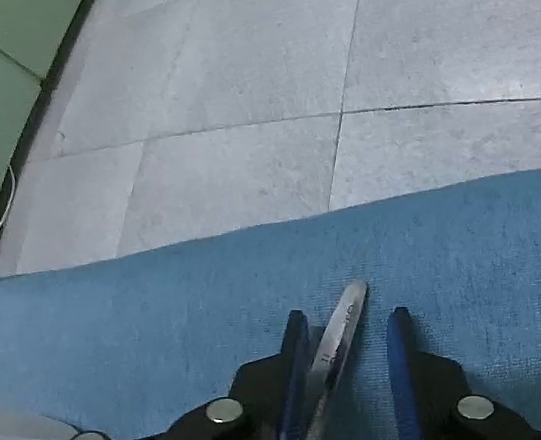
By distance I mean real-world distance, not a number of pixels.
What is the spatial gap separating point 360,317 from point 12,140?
1576mm

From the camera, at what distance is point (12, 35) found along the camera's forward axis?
1309 mm

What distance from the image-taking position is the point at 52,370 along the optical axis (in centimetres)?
18.8

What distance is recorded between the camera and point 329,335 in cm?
11.9

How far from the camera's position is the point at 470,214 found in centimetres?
12.1

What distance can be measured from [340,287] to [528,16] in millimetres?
796

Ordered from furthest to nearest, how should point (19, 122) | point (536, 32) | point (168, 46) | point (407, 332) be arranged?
point (19, 122) > point (168, 46) > point (536, 32) > point (407, 332)

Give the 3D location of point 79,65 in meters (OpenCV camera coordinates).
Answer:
(-0.686, -0.523, 1.436)

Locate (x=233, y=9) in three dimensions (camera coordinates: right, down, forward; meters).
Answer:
(-0.110, -0.537, 1.085)

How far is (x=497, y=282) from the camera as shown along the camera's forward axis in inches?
4.33

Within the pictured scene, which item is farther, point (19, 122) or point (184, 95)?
point (19, 122)

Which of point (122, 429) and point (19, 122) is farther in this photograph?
point (19, 122)

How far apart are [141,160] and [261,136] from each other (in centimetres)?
33.6

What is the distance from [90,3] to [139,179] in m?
1.058

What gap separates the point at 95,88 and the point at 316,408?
139.5 cm

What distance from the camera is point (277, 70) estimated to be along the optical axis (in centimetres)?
92.8

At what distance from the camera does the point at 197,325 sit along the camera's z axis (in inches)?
6.09

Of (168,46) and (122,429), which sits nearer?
(122,429)

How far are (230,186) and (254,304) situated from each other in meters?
0.746

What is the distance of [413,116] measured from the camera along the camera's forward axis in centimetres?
73.1

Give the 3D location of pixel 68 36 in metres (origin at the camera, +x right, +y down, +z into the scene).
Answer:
(-0.799, -0.679, 1.526)

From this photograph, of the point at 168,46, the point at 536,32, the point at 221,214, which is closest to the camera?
the point at 536,32

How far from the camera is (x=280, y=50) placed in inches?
37.19
